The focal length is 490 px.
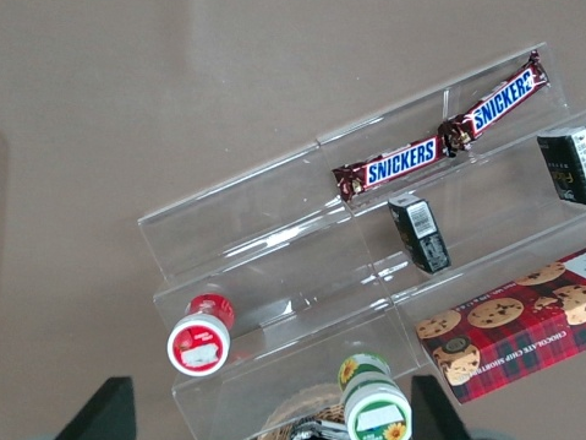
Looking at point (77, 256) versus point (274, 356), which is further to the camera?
point (77, 256)

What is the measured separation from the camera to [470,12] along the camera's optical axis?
557 millimetres

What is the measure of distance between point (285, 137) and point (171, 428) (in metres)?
0.39

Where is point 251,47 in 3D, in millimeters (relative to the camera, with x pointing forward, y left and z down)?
(555, 47, -198)

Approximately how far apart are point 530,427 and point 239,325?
15.79 inches

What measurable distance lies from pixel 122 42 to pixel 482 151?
43.0cm

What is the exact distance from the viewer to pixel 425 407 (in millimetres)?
121

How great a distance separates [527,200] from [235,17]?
0.41 meters

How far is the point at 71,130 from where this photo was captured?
1.847 feet

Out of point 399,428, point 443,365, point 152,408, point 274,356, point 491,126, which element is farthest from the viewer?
point 152,408

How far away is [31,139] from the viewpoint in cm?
56.4

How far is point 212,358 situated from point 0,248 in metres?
0.34

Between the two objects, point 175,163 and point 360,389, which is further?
point 175,163

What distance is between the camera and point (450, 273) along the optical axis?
17.95 inches

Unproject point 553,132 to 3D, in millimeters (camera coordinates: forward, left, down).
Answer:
(480, -261, -87)

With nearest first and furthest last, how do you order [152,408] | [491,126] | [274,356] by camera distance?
1. [274,356]
2. [491,126]
3. [152,408]

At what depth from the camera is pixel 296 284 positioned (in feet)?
1.96

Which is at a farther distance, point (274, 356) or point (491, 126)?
point (491, 126)

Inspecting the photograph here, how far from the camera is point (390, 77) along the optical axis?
56.5 centimetres

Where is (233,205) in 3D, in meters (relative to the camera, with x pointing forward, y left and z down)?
(0.576, 0.070, -0.017)

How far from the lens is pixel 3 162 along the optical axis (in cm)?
56.7

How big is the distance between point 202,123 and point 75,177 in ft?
0.52

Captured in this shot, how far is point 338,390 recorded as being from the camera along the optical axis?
0.53 meters
